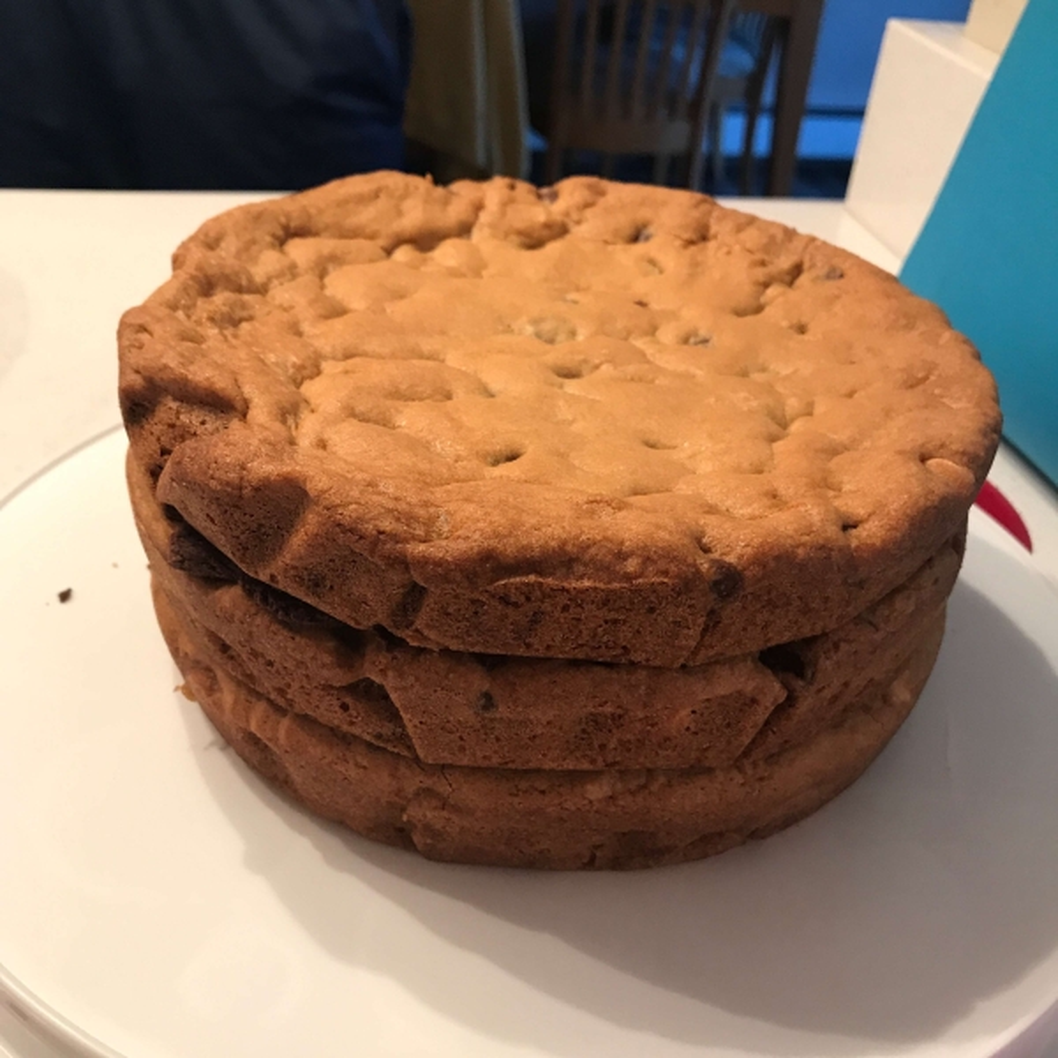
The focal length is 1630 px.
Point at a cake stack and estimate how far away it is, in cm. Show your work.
Position in the image: (551, 512)
Edge pixels: (134, 455), (960, 561)
Apparent size = sqrt((960 - 134)^2 + (561 - 455)^2) = 833 px
True size ≈ 20.5 cm
Distance from the camera = focal length * true size / apparent size = 1630 * 20.5 / 833 = 40.1 cm
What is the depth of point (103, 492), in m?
0.484
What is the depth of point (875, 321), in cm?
47.6
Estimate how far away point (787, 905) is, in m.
0.395
